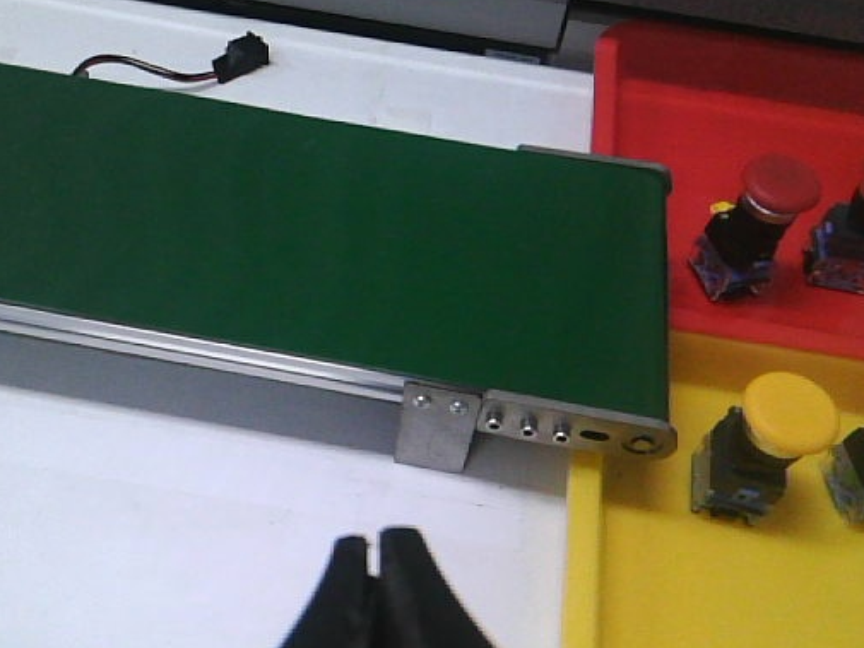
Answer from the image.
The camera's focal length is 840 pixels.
If you convert top-origin pixel y to y-up coordinates using y' = height - y, which has the larger y', the yellow button located at (789, 409) or the red button located at (781, 183)? The red button.
If the image is revealed gradually from the bottom up, which of the yellow button located at (789, 409) or the red button located at (781, 183) appears last? The red button.
Which side edge of the image is the yellow button located at (789, 409) close to, left or right? Right.
